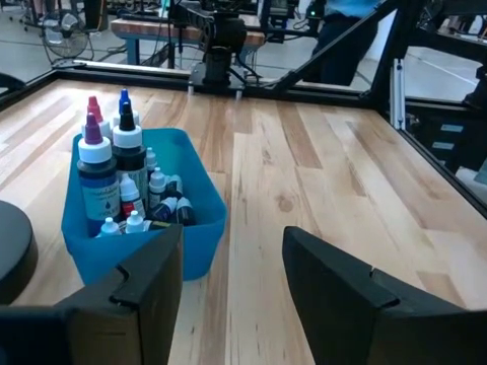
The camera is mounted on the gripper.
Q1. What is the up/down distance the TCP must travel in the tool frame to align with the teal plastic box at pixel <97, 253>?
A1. 71 millimetres down relative to the gripper axis.

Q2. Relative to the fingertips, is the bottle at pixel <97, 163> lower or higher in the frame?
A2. In the frame, the bottle at pixel <97, 163> appears higher than the fingertips.

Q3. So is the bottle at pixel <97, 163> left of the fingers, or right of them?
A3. For the bottle at pixel <97, 163>, it's left.

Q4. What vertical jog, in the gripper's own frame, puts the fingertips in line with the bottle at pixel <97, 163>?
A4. Move the gripper 21 millimetres down.

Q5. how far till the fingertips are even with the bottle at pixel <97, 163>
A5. Around 167 millimetres to go.

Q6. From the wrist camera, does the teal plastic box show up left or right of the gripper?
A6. My answer: left.

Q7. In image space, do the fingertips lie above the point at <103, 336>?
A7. Yes.

